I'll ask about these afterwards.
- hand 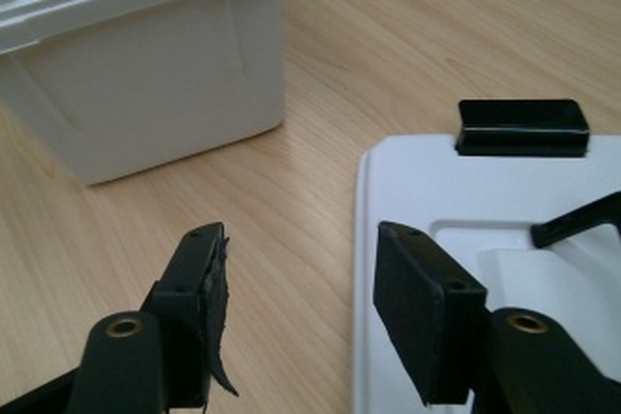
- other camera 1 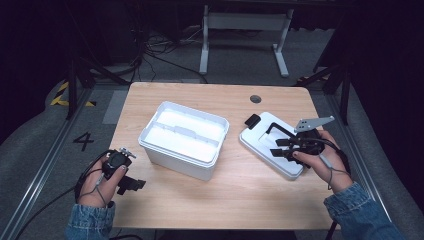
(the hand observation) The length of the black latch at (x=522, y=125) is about 6.6 cm.
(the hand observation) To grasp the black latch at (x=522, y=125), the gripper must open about 3.3 cm.
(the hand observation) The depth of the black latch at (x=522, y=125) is 22.8 cm.
